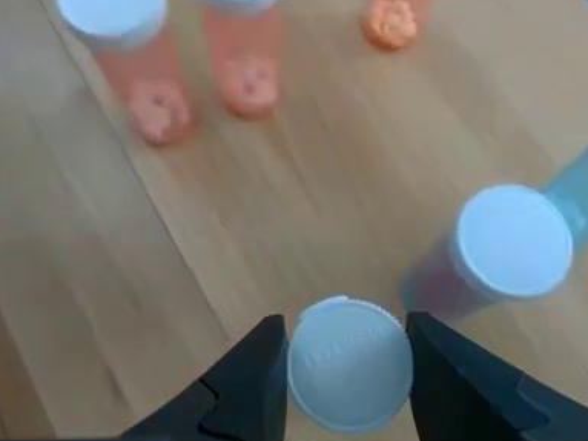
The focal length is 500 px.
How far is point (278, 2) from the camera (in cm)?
13.6
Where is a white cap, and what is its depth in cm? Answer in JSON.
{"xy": [349, 364], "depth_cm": 10.1}
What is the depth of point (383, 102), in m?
0.190
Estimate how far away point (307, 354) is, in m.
0.101
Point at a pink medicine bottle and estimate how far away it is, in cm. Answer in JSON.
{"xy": [111, 2], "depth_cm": 12.3}
